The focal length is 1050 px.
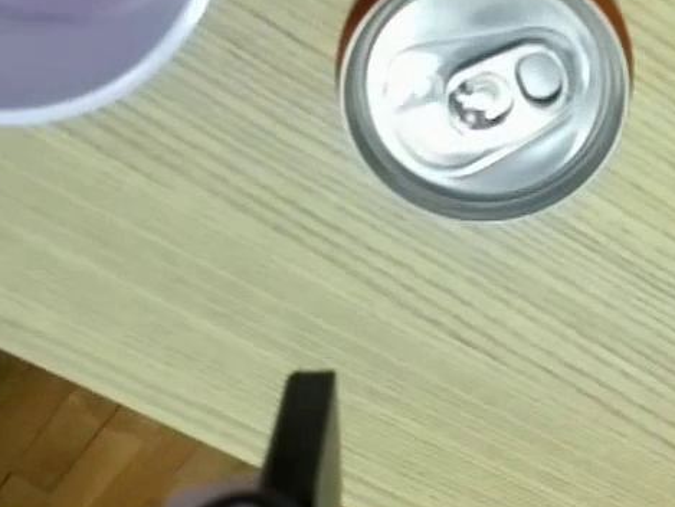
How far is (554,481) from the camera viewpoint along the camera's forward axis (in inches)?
15.18

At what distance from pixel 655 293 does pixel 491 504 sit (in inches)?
4.44

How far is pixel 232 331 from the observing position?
0.364 metres

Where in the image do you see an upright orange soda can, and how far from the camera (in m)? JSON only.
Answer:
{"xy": [487, 87], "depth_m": 0.194}

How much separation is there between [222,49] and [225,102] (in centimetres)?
1.7

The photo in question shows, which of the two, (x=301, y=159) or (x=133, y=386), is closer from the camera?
(x=301, y=159)

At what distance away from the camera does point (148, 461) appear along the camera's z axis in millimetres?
1426

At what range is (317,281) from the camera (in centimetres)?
34.9

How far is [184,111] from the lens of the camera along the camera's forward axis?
12.63 inches

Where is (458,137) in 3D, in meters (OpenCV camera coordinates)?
(0.023, -0.022, 0.200)

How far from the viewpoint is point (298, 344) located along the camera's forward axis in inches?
14.33

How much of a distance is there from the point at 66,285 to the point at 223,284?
0.054 meters

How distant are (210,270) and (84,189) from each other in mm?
47

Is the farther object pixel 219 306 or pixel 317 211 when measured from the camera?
pixel 219 306

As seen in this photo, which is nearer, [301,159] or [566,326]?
[301,159]

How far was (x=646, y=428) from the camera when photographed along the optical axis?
1.203ft

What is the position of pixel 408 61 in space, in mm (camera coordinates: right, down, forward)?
(13, -35, 194)

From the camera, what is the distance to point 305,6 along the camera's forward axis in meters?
0.298
